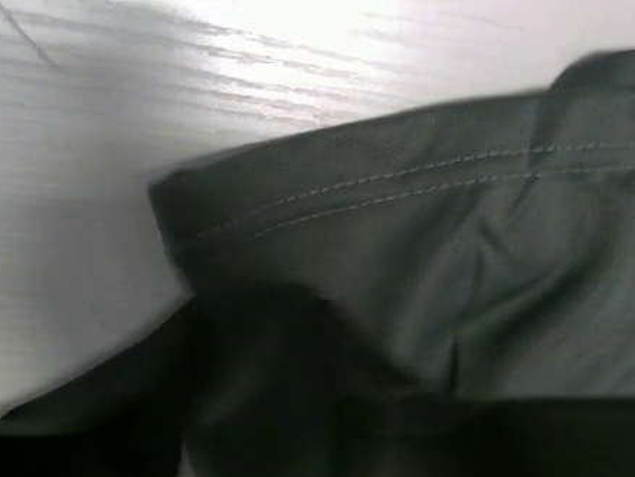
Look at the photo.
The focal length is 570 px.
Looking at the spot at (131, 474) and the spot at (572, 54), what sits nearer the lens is the spot at (131, 474).
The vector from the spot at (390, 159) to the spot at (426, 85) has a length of 0.022 m.
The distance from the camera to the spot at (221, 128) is 0.138 m.
